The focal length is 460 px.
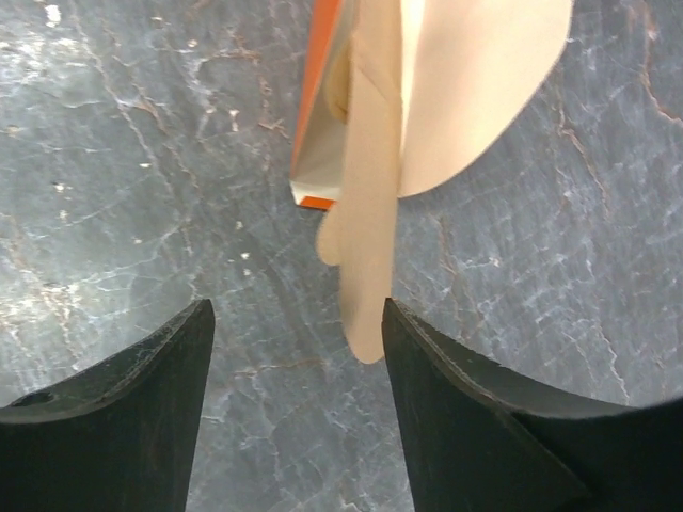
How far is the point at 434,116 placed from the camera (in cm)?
19.1

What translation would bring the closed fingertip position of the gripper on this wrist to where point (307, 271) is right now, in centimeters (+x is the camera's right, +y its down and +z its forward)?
(-0.1, -1.1, 6.2)

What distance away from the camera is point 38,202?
0.546ft

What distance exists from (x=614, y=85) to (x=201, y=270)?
9.70 inches

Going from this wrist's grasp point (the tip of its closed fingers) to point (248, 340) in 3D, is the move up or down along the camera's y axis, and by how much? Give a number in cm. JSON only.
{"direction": "down", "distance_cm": 2.0}

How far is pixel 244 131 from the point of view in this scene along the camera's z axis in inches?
7.62

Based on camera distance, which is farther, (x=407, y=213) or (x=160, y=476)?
(x=407, y=213)

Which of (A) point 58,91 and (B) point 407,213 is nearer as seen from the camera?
(A) point 58,91

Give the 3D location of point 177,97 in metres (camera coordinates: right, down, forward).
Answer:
(-0.067, -0.065, 0.182)

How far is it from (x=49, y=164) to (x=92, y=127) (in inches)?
0.85

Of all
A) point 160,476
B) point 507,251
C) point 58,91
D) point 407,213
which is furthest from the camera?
point 507,251

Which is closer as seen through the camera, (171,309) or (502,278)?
(171,309)

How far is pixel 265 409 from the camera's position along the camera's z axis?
0.685ft

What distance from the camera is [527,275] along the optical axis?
0.258 meters

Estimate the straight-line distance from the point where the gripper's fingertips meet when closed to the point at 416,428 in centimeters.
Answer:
5.7

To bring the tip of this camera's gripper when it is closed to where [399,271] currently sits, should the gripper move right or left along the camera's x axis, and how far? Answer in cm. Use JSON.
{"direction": "right", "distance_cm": 4.2}

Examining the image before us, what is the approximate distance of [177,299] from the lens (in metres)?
0.189

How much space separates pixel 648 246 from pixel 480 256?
12.1 centimetres

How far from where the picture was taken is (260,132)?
0.644 feet

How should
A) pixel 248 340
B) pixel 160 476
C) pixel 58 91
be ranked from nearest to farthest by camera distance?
pixel 160 476 → pixel 58 91 → pixel 248 340

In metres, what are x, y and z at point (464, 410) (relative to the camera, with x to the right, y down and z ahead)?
(0.020, 0.025, 0.076)

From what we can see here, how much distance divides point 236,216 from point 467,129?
98 millimetres

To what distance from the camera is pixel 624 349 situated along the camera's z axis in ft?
0.958

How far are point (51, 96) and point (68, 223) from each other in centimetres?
4.8

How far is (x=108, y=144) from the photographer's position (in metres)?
0.174

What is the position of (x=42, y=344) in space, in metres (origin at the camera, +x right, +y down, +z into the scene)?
(-0.118, 0.035, 0.171)

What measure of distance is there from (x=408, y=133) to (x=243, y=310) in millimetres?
109
